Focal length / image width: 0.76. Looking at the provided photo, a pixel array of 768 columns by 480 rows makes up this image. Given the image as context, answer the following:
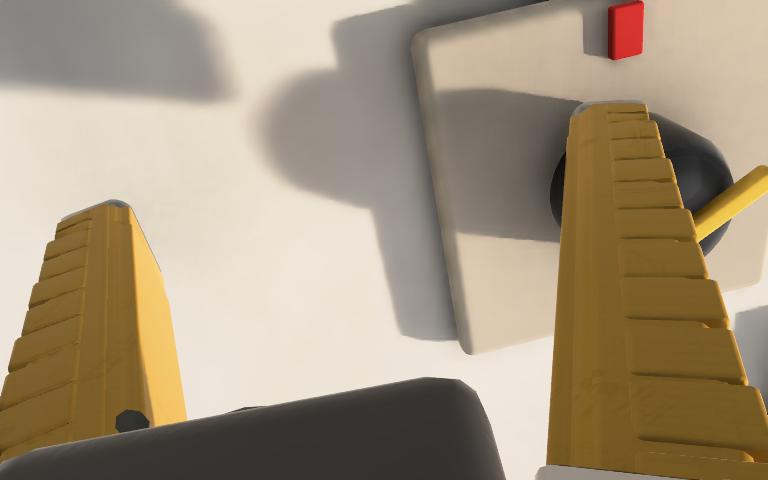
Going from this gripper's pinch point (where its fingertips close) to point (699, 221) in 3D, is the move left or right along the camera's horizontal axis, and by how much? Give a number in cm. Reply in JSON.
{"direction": "right", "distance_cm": 10.2}

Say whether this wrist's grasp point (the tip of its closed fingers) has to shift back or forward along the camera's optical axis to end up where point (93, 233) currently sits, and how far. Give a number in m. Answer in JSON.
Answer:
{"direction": "back", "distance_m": 0.025}

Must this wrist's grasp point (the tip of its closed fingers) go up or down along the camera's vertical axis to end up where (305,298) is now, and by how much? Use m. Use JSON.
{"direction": "down", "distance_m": 0.035}

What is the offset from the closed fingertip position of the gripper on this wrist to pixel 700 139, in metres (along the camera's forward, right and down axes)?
(0.008, 0.104, -0.018)

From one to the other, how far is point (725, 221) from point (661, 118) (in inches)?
1.52

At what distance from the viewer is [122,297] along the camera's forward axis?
11.8 cm

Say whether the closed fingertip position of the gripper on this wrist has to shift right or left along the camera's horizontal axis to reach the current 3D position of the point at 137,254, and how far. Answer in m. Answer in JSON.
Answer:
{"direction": "left", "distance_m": 0.050}

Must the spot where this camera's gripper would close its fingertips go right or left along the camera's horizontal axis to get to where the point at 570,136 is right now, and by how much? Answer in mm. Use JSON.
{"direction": "right", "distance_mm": 54}

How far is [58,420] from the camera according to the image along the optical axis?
0.282ft

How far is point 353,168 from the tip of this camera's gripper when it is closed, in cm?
3.7

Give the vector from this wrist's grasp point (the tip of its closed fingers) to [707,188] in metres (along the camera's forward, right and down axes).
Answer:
(0.005, 0.104, -0.002)

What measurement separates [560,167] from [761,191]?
58 mm

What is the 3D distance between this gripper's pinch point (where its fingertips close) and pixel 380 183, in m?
0.040

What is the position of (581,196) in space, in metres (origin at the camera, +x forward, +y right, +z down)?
(0.116, 0.039, -0.009)

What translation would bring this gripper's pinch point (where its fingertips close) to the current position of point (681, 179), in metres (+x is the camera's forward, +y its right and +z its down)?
(0.003, 0.095, -0.005)

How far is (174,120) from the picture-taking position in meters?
0.186

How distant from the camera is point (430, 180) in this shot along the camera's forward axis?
210 mm

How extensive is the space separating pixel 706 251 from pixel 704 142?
0.117ft

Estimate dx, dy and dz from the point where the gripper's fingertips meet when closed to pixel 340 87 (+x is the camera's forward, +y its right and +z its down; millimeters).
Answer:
(21, -6, -36)

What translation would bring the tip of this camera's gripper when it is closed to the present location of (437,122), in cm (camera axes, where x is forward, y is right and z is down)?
(1.9, 2.5, -2.5)
